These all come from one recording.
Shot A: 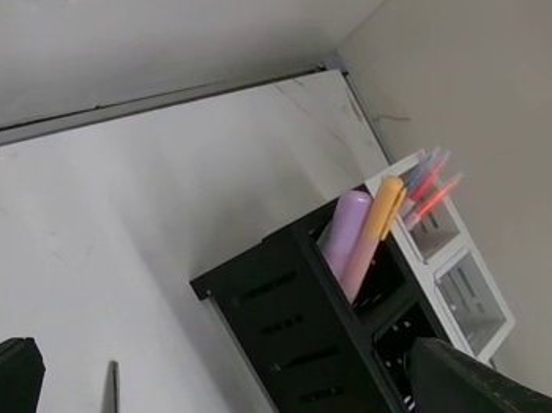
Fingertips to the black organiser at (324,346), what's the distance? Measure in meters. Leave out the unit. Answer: 0.310
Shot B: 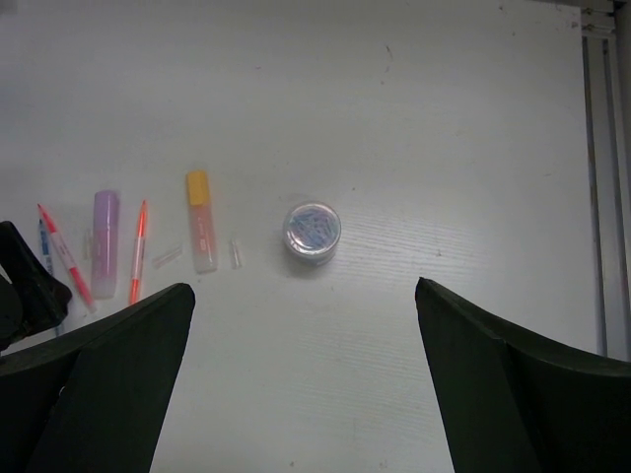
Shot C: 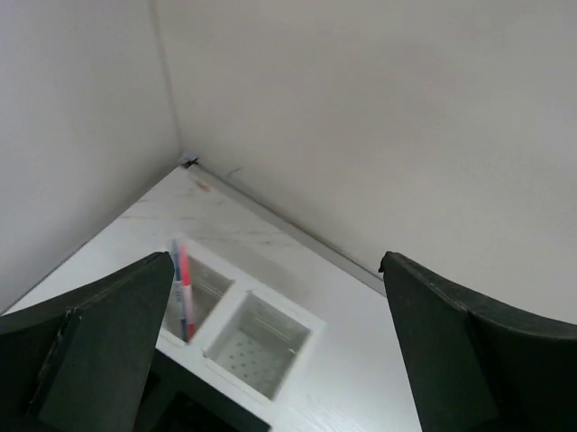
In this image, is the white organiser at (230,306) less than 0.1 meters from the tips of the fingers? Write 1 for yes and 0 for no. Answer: 0
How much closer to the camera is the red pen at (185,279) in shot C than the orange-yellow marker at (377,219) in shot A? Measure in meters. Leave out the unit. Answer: 0.067
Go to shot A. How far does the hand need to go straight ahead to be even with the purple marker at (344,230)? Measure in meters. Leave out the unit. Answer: 0.227
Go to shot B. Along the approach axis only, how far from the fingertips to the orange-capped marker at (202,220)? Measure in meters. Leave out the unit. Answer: 0.213
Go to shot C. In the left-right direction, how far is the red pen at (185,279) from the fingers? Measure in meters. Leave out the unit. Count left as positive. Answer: 0.106
